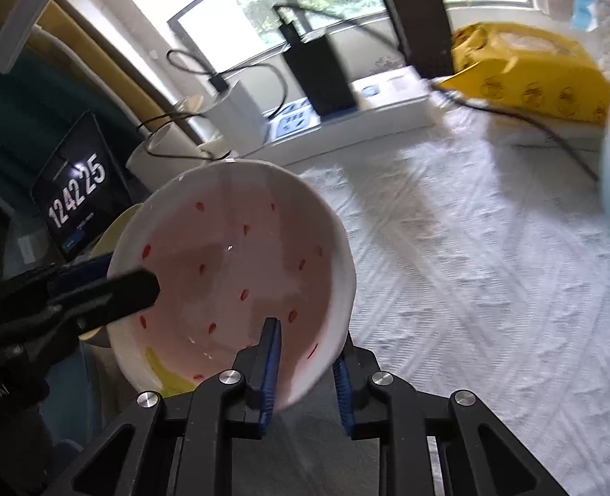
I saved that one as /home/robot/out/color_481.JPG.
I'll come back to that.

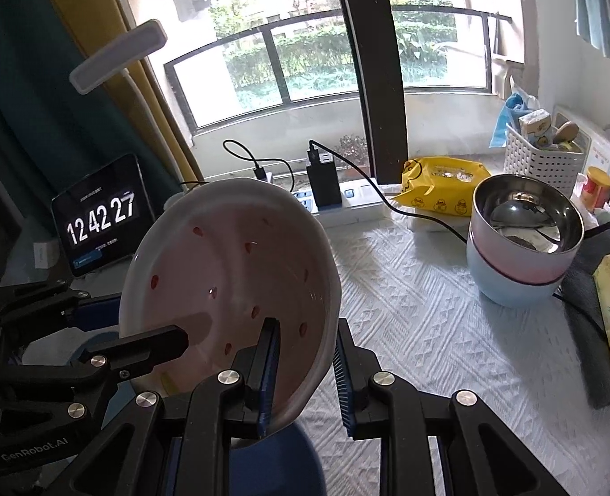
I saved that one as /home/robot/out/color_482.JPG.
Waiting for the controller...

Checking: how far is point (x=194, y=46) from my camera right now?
The depth is 140.0 cm.
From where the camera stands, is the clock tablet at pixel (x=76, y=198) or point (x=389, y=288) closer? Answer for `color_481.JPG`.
That's point (x=389, y=288).
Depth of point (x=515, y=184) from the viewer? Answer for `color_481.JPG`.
That's 13.0 cm.
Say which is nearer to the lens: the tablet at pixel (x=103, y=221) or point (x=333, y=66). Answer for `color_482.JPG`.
The tablet at pixel (x=103, y=221), I think.
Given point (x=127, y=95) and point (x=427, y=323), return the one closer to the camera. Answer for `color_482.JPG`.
Point (x=427, y=323) is nearer.
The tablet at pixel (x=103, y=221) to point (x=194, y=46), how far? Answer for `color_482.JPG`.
The distance is about 170.4 cm.
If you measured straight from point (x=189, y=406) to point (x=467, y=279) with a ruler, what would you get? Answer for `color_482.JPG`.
roughly 29.9 cm
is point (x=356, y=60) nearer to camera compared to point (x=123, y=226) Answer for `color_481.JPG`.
no
